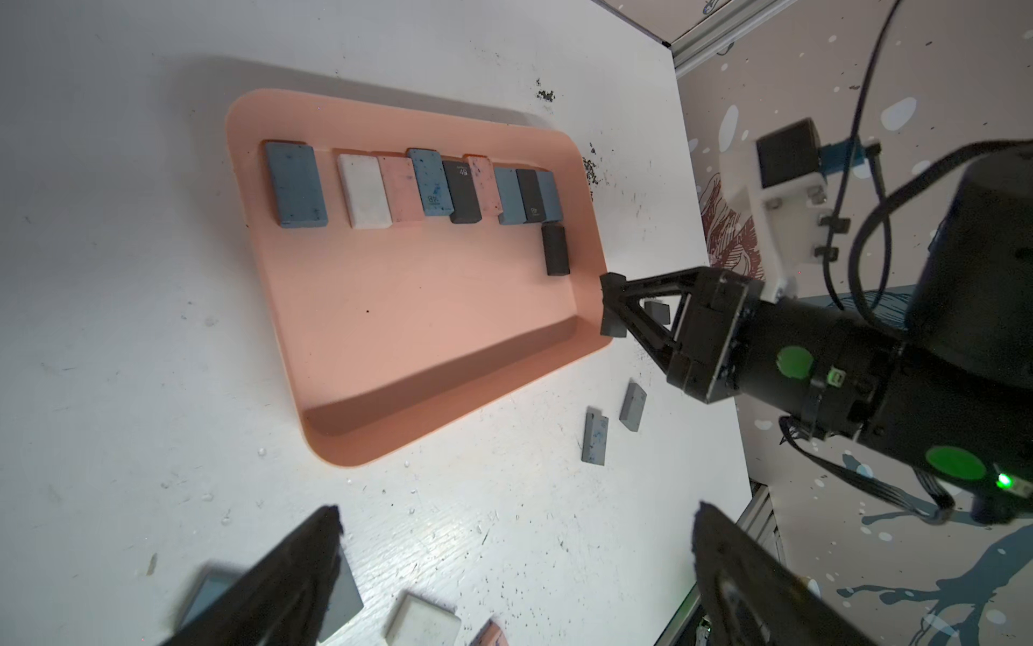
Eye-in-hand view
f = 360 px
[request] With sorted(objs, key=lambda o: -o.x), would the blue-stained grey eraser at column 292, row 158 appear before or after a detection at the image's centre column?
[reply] after
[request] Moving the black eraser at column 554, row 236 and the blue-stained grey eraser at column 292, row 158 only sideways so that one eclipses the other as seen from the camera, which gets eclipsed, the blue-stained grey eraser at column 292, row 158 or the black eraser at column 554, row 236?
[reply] the black eraser
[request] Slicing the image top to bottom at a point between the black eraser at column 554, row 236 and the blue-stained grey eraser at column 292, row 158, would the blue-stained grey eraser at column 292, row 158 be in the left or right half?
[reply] left
